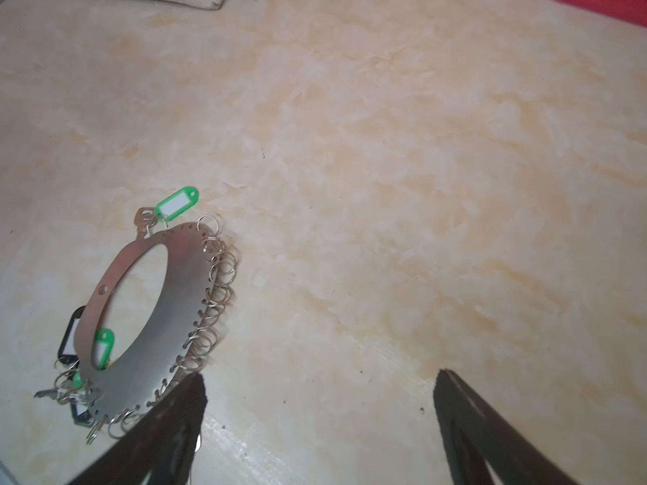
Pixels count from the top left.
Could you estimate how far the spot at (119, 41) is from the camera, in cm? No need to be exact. 37 centimeters
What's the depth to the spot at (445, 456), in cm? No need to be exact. 22 centimeters
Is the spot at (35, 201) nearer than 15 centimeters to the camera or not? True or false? false
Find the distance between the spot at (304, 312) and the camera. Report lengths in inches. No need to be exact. 10 inches
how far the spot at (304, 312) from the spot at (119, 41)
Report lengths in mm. 438 millimeters
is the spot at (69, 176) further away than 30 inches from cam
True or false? false
